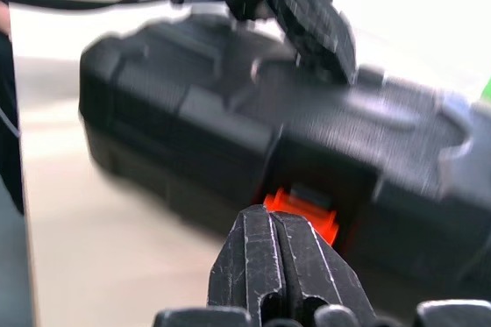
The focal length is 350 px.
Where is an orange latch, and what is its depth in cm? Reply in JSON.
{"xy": [322, 218], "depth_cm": 12.6}
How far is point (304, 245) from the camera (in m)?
0.070
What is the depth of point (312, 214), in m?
0.127
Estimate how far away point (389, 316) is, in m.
0.138
